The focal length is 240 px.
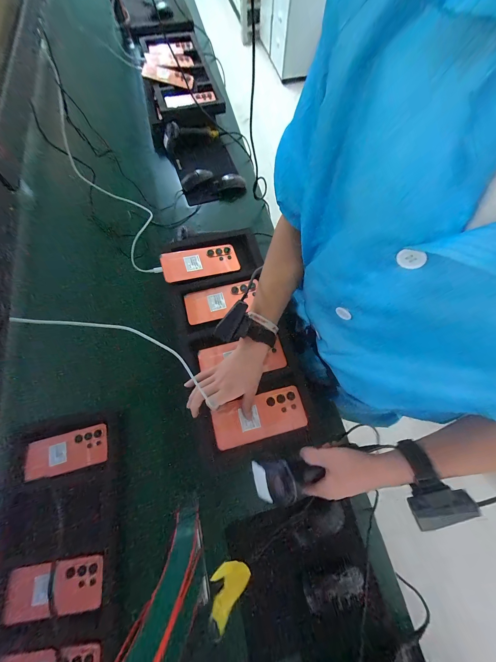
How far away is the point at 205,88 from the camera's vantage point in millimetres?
849

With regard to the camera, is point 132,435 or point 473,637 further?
point 473,637

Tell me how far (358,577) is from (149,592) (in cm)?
36.4

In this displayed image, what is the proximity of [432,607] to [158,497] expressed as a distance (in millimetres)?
1654

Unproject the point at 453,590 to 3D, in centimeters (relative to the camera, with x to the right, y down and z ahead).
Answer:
(103.2, 129.9, 120.3)

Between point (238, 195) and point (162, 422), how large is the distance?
72.1 cm

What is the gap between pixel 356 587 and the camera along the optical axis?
1.352 feet

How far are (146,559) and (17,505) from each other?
269mm

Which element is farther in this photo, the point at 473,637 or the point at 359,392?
the point at 473,637

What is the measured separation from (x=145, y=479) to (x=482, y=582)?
1.802 metres

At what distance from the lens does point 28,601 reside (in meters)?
0.426

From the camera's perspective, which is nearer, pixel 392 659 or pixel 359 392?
pixel 359 392

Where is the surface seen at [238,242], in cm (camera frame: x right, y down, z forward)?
(-2.3, -21.2, 57.7)

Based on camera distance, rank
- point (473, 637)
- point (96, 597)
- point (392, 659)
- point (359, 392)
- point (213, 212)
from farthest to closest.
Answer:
1. point (473, 637)
2. point (213, 212)
3. point (96, 597)
4. point (392, 659)
5. point (359, 392)

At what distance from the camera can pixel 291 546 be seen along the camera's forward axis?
1.495 feet

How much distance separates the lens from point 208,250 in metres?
0.564

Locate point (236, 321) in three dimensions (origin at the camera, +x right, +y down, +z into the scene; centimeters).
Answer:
(-1.9, -1.5, 39.0)

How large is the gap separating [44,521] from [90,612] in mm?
178

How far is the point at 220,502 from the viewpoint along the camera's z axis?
0.493 meters

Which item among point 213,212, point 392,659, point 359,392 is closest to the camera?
point 359,392

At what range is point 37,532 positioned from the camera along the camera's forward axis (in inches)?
17.95

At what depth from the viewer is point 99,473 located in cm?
50.0

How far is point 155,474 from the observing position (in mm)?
502
